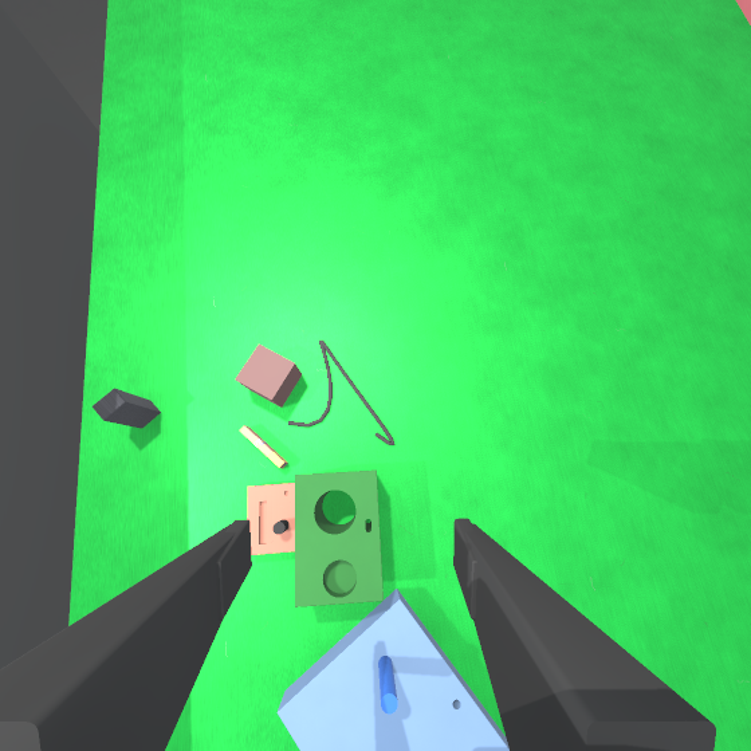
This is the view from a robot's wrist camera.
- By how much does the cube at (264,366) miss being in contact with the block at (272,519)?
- 3.5 inches
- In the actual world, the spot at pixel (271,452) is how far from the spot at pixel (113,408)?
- 6.4 inches
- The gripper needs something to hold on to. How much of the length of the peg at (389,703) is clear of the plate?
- 2.4 inches
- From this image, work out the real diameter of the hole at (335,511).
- 1.6 inches
